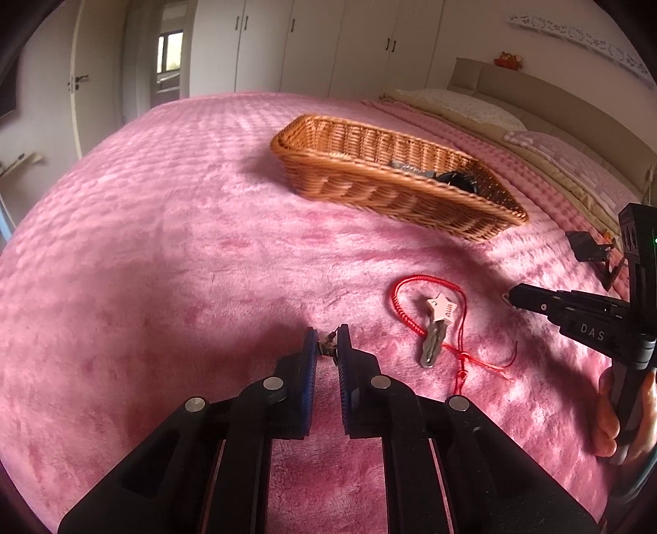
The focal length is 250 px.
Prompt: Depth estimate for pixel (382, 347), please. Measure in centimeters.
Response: Close to 14 centimeters.

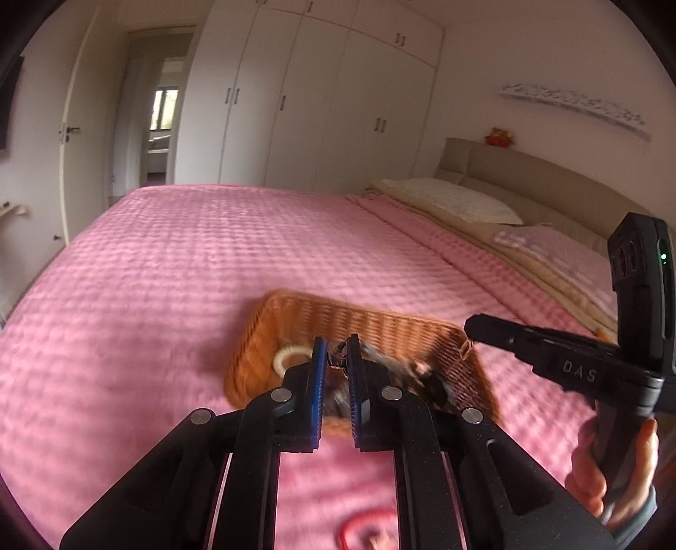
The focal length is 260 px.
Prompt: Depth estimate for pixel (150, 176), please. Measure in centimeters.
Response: Close to 335 centimeters.

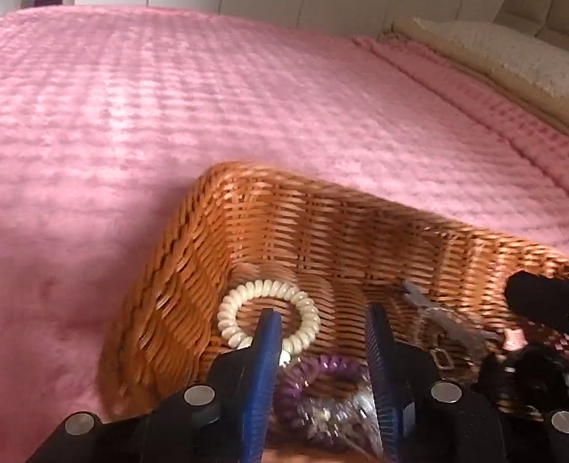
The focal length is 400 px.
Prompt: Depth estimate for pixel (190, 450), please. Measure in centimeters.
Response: Close to 7 centimeters.

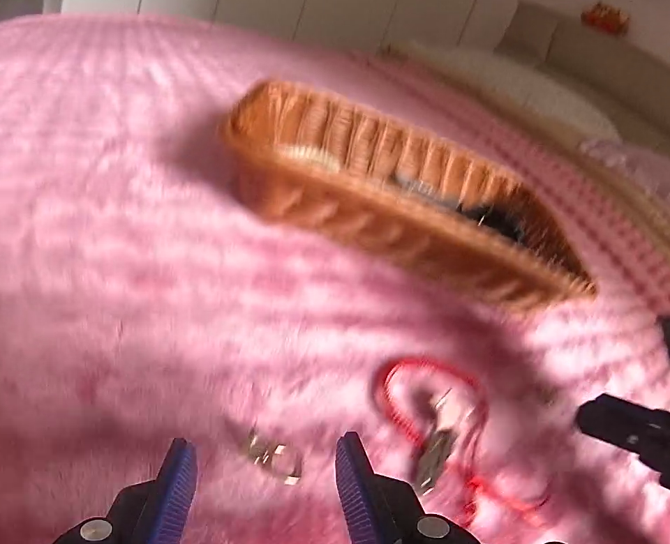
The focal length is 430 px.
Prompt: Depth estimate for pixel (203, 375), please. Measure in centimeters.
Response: Close to 17 centimeters.

